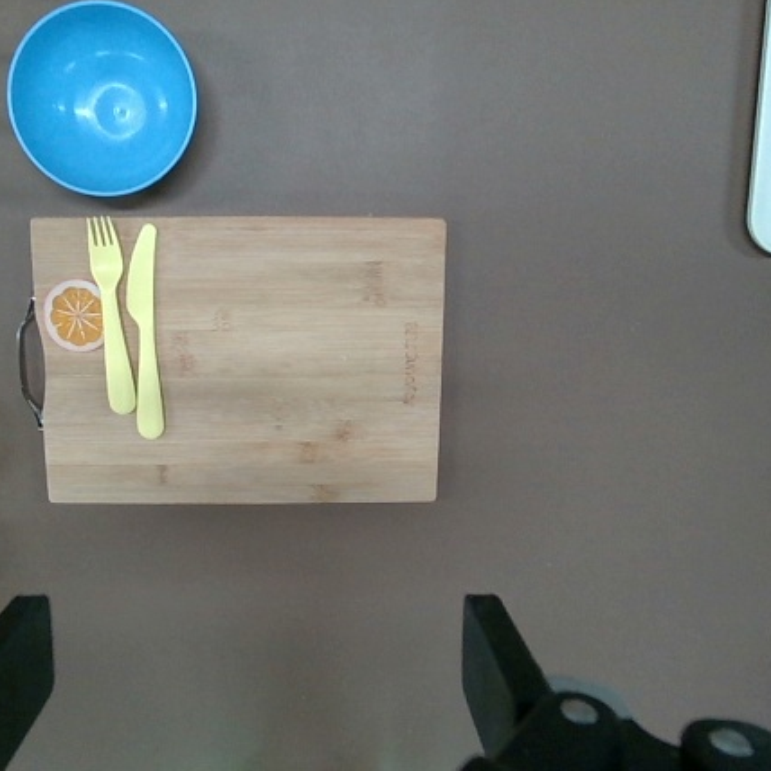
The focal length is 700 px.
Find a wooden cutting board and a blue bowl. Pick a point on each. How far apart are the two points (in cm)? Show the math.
Wooden cutting board: at (299, 325), depth ≈ 56.2 cm
Blue bowl: at (103, 87), depth ≈ 52.9 cm
Gap in the image plane ≈ 23.4 cm
Depth gap = 56.2 - 52.9 = 3.3 cm
Total distance = √(gap in the image plane² + depth gap²) = √(23.4² + 3.3²) = 23.6 cm
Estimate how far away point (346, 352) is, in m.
0.57
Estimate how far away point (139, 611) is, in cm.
61.4
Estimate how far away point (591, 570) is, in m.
0.62
